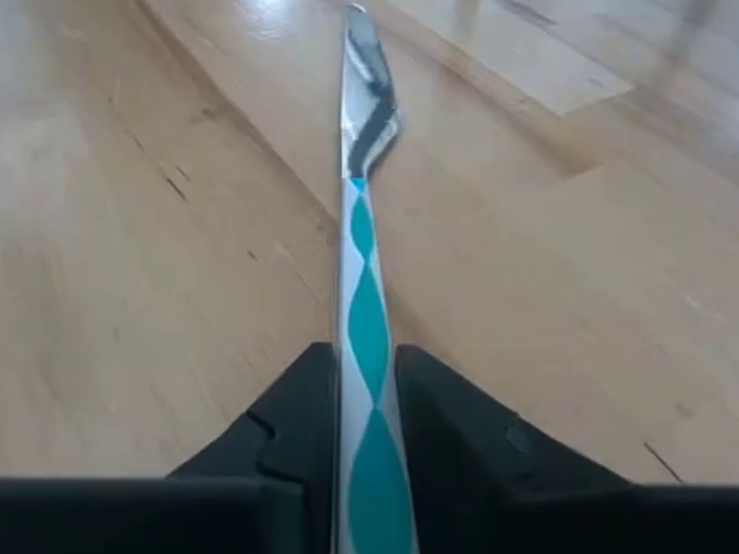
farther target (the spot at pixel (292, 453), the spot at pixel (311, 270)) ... the spot at pixel (311, 270)
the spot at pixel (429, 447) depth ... 8cm
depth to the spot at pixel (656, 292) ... 10cm
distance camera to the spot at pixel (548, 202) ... 11cm
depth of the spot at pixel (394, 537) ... 8cm
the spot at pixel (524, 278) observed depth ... 10cm
